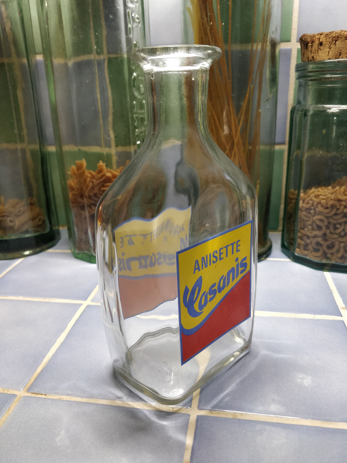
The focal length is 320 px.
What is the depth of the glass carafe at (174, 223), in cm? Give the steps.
Edge pixels: (177, 45), (174, 404)
Real span ≈ 23.5 cm
Span in the image = √((177 - 174)² + (404 - 45)²) = 359 px
Depth = focal length · real span / span in the image = 320 · 23.5 / 359 = 20.9 cm
